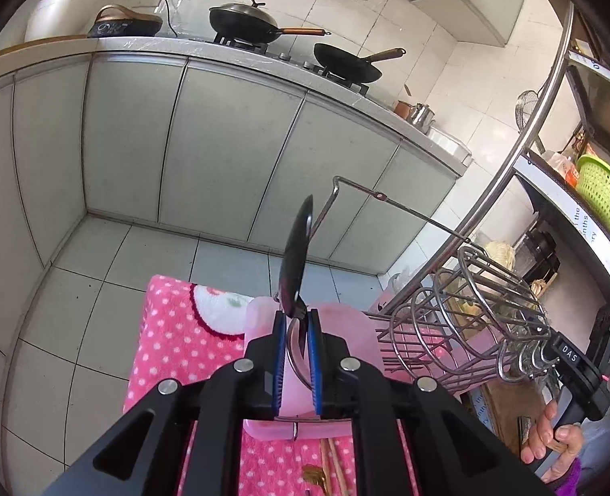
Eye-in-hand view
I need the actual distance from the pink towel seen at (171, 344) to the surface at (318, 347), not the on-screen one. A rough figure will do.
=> About 8 in
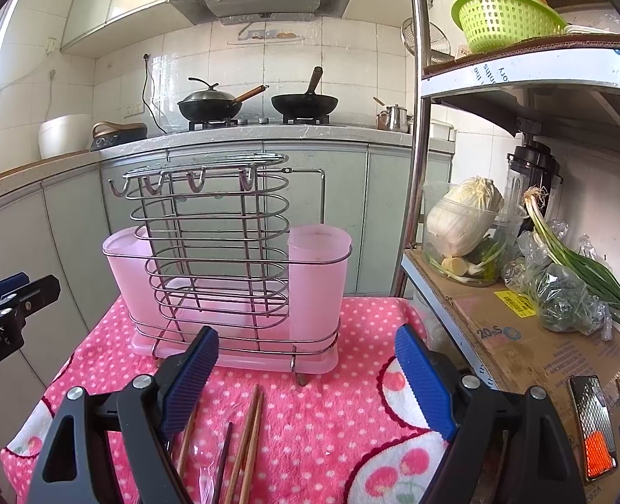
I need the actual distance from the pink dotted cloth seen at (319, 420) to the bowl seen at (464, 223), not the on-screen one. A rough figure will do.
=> About 15 in
